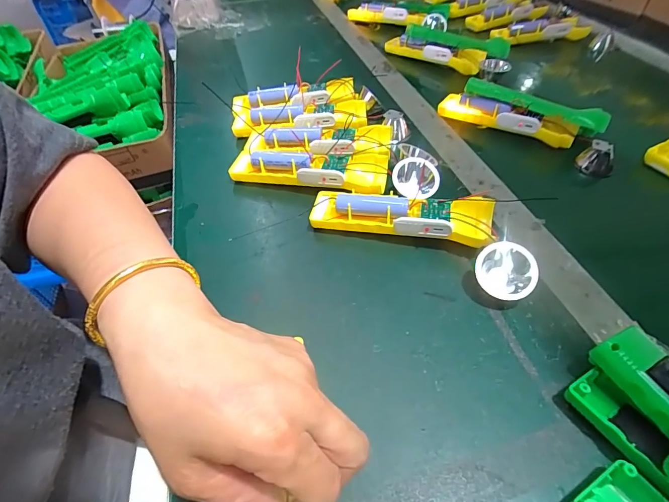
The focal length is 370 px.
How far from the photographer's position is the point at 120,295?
181mm

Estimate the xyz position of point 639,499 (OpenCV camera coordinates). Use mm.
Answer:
(165, 135, 201)

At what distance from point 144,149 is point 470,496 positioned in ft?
1.67

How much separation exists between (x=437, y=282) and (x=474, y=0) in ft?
2.45

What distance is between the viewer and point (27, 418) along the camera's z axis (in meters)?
0.20

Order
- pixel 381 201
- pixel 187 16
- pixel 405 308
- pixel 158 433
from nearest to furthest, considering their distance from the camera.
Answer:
pixel 158 433 → pixel 405 308 → pixel 381 201 → pixel 187 16

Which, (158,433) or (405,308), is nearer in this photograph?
(158,433)

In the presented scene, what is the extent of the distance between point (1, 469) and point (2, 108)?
0.19 meters

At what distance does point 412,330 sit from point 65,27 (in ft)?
6.70

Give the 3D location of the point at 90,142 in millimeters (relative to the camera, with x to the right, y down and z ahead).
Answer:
(-178, -79, 272)

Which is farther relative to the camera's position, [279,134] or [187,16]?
[187,16]

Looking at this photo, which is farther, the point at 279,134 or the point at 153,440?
the point at 279,134

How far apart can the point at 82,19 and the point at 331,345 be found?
6.503 feet

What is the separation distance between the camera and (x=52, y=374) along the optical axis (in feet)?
0.74

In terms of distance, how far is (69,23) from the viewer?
5.156 ft

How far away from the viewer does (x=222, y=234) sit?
35.5 centimetres

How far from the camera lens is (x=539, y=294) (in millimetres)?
301

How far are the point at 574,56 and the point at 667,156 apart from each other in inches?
16.69

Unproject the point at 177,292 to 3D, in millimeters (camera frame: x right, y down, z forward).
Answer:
(-80, 21, 190)

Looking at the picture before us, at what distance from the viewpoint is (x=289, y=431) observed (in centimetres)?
15.2

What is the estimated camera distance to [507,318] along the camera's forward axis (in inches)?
11.41

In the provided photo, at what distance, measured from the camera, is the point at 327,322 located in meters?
0.29

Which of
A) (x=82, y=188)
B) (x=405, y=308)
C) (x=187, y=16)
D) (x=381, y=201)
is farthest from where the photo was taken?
(x=187, y=16)
